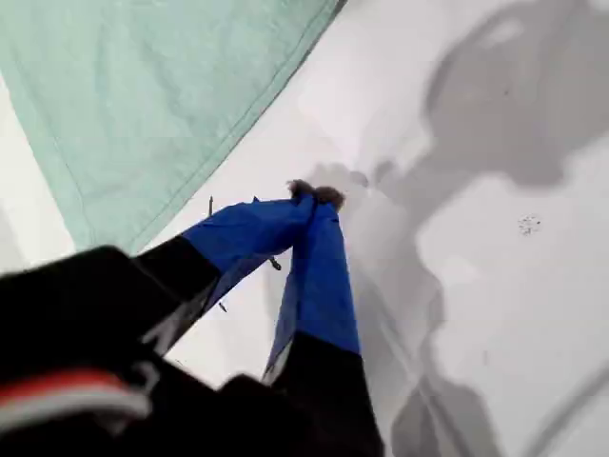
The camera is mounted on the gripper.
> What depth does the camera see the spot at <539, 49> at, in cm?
Maybe 15.5 cm.
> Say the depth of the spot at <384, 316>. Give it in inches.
About 7.6 in from the camera.
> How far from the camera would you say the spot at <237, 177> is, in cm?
Its depth is about 23.1 cm.
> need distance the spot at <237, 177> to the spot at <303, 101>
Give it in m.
Around 0.052 m, point to point.
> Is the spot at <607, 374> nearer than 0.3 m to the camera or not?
yes
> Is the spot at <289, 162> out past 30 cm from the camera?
no
